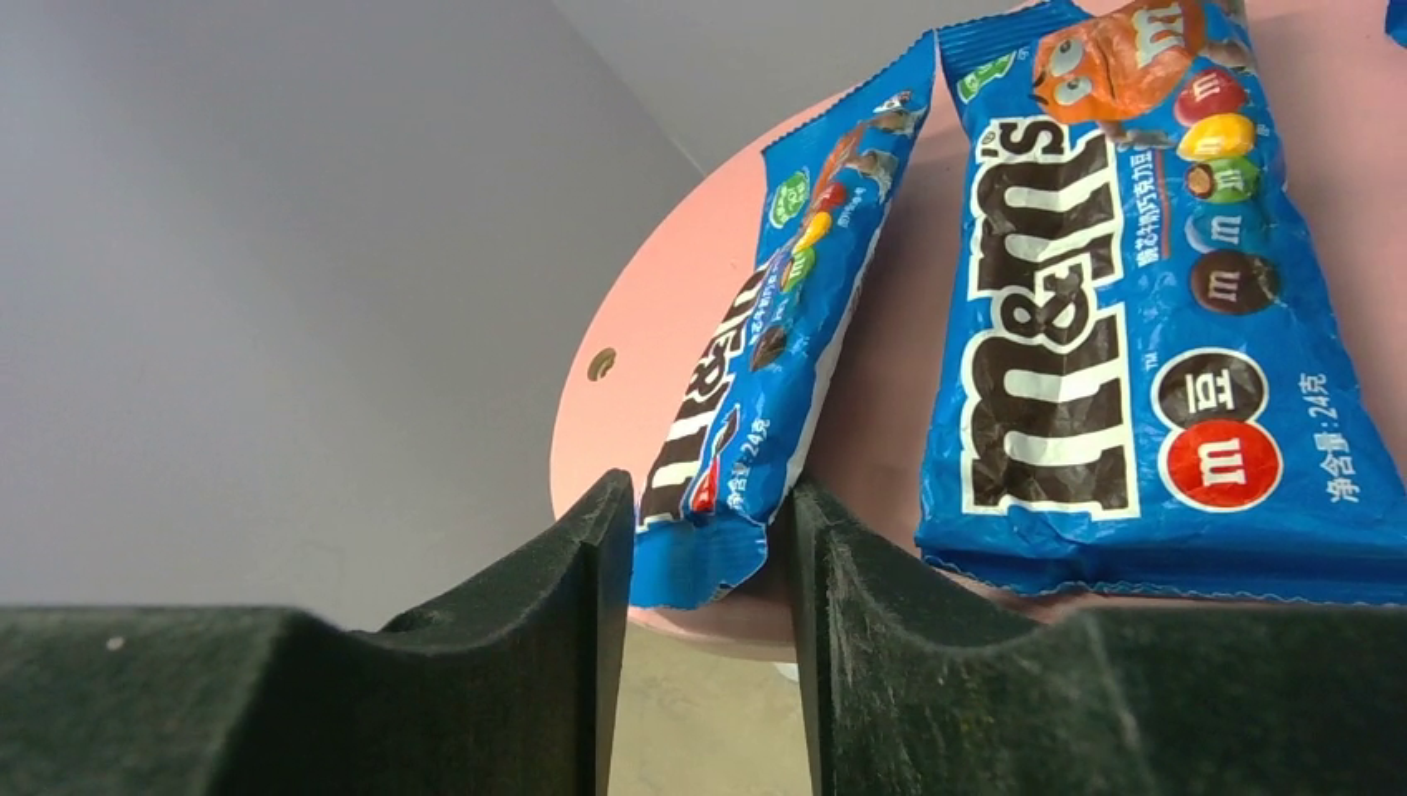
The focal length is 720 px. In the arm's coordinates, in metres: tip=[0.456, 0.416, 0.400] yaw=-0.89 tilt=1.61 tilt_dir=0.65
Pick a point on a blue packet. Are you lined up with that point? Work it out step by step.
Blue packet: pixel (725, 471)
Spot straight below the gripper: (709, 483)
Gap right in the image ≈ 0.012 m
Gap up in the image ≈ -0.008 m
Image right, in the arm's axes = (cos(yaw), sin(yaw)) = (cos(-0.89), sin(-0.89)) = (0.629, -0.777)
Image up, in the arm's axes = (-sin(yaw), cos(yaw)) = (0.777, 0.629)
Move = gap right · image right + gap up · image up = 0.012 · (0.629, -0.777) + (-0.008) · (0.777, 0.629) = (0.001, -0.014) m
Target = tip + move = (0.456, 0.416) + (0.001, -0.014) = (0.457, 0.402) m
Length of the move = √(0.001² + (-0.014)²) = 0.014 m
Lined up (within 0.02 m)? 0.014 < 0.02, so yes
